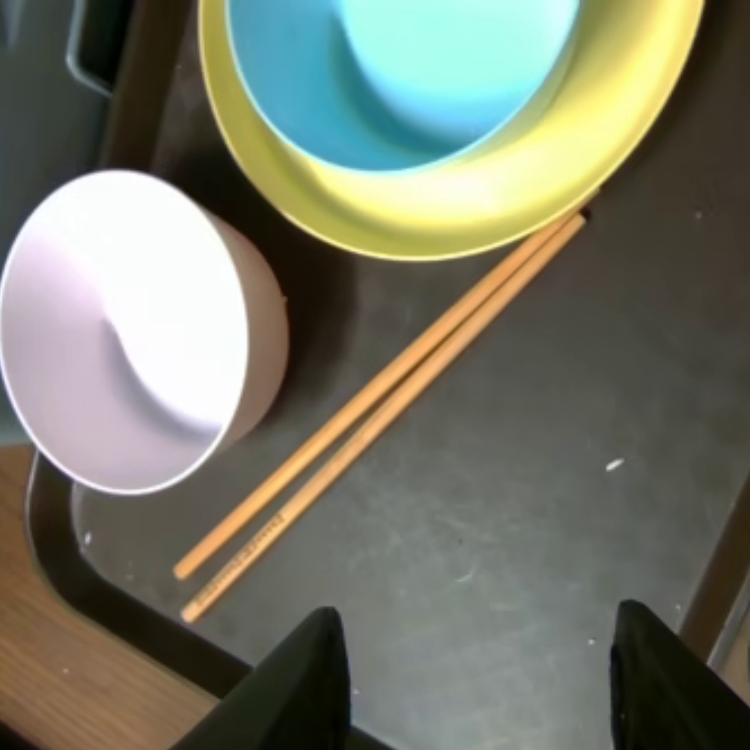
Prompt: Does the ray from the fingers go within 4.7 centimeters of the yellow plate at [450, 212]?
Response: Yes.

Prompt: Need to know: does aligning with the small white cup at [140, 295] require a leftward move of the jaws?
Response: Yes.

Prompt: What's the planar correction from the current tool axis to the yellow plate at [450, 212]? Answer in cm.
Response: Move the gripper 0.7 centimeters left and 2.4 centimeters up.

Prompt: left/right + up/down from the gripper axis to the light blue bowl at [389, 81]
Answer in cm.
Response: Go 2.9 centimeters left and 6.7 centimeters up.

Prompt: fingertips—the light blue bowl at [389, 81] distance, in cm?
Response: I'd put it at 23.4 centimeters.

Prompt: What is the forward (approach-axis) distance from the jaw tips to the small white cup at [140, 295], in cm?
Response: Close to 22.5 centimeters.

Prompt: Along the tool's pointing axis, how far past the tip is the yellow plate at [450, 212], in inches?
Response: It's 7.8 inches.

